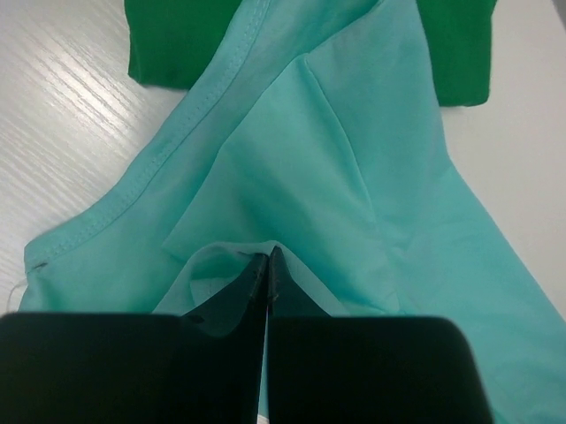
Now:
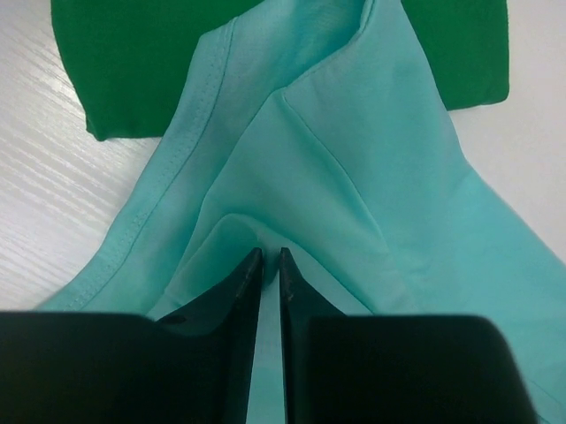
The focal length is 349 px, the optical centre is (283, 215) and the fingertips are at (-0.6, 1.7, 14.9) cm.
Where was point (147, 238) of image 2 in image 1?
[163, 178]
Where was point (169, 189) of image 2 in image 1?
[191, 133]
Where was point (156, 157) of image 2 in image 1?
[184, 102]
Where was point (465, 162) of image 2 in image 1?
[447, 154]
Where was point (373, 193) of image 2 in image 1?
[368, 162]
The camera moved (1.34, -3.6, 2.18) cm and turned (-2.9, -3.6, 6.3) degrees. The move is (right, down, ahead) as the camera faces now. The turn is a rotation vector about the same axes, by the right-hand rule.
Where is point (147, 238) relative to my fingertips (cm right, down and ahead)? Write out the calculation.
Match in image 1: (163, 178)
Lens distortion: small
Corrected for the turn = (163, 178) rotated by (2.9, 3.6, -6.3) degrees = (182, 173)
Shift in y = 173 - 238 = -65 px
Pixels from centre = 173 - 215 = -42 px
Depth = (focal length · move down - pixels from centre · move ahead) / shift = (349 · (-3.6) - (-42) · 2.18) / (-65) = (-1256.4 - (-91.56)) / (-65) = -1164.84 / (-65) = 17.9 cm
Right of the camera = (x - centre x) · depth / focal length = (147 - 283) · 17.9 / 349 = -7.0 cm
Down from the camera = (y - centre y) · depth / focal length = (238 - 215) · 17.9 / 349 = 1.2 cm
Offset = (right, down, depth) - fingertips = (-7.0, 1.2, 17.9) - (-0.6, 1.7, 14.9) = (-6.4, -0.5, 3.0) cm
If I closed now, would that point be between the fingertips? no
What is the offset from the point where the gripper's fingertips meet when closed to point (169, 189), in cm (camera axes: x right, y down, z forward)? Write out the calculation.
Match in image 1: (191, 133)
Lens distortion: small
Corrected for the turn = (191, 133) rotated by (2.9, 3.6, -6.3) degrees = (204, 125)
Shift in y = 125 - 189 = -64 px
Pixels from centre = 125 - 215 = -90 px
Depth = (focal length · move down - pixels from centre · move ahead) / shift = (349 · (-3.6) - (-90) · 2.18) / (-64) = (-1256.4 - (-196.2)) / (-64) = -1060.2 / (-64) = 16.6 cm
Right of the camera = (x - centre x) · depth / focal length = (169 - 283) · 16.6 / 349 = -5.4 cm
Down from the camera = (y - centre y) · depth / focal length = (189 - 215) · 16.6 / 349 = -1.2 cm
Offset = (right, down, depth) - fingertips = (-5.4, -1.2, 16.6) - (-0.6, 1.7, 14.9) = (-4.8, -2.9, 1.7) cm
If I closed now, would that point be between the fingertips? no
